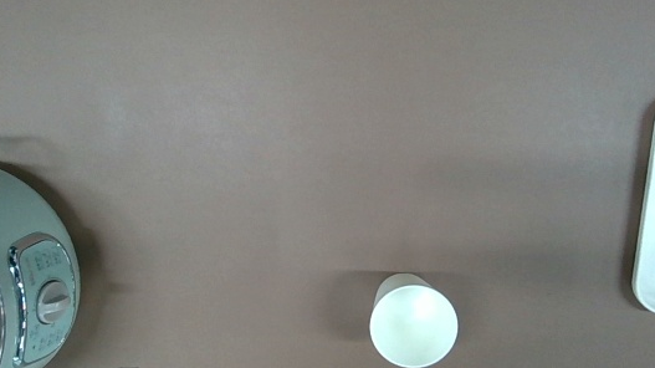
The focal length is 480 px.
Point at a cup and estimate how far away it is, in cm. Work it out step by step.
Pixel: (413, 321)
Edges: (374, 298), (449, 352)
Size in pixels = √((449 − 374)² + (352 − 298)²) = 92 px
Real size ≈ 8.1 cm
Distance = focal length × real size ÷ size in pixels = 480 × 8.1 ÷ 92 = 42.3 cm
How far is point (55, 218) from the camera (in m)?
0.494
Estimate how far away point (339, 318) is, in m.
0.517
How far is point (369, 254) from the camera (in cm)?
50.5
